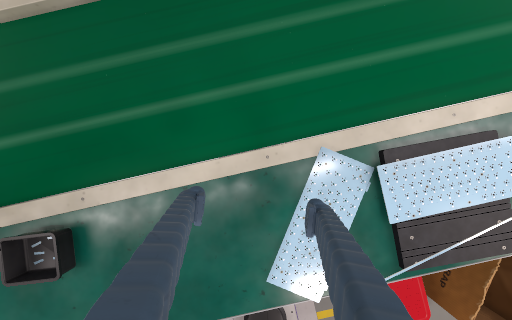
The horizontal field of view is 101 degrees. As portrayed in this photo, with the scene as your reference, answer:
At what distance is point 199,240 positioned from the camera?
0.466m

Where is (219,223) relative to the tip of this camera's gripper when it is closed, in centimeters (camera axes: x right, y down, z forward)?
(-7.9, 7.1, 17.1)

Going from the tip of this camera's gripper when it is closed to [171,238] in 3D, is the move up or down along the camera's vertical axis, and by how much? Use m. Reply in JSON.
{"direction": "up", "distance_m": 0.021}

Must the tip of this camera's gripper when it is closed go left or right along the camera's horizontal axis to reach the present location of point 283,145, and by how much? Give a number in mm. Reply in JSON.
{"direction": "right", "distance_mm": 62}

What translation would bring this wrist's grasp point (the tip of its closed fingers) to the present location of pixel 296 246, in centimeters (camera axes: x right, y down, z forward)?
(9.0, 12.0, 16.6)

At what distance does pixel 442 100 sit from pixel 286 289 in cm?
54.4

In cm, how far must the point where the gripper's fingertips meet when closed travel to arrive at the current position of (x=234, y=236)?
20.3

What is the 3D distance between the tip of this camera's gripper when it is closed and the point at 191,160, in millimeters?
240

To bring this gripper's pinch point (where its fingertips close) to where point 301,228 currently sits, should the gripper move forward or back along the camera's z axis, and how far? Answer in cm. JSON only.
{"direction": "forward", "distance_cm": 16.6}

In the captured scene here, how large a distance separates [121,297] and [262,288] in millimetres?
460

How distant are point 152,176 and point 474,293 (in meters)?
1.121

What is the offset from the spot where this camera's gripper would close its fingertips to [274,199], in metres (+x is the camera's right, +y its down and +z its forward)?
(0.042, 0.018, 0.170)

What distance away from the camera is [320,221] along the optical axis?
22.4 centimetres

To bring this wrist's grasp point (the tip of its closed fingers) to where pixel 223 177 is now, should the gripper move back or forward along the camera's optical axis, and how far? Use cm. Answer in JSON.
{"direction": "forward", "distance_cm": 17.0}

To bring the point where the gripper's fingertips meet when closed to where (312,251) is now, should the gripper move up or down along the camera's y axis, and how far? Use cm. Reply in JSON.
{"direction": "down", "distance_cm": 13.1}

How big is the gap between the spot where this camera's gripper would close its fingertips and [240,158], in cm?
18.8

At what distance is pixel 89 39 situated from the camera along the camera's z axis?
47.5cm

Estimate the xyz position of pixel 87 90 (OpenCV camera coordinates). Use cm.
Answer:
(-38.0, -15.7, 47.5)

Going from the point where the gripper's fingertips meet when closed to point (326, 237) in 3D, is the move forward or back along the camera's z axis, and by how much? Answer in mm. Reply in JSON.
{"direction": "back", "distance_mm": 123}

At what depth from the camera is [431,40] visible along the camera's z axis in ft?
1.544
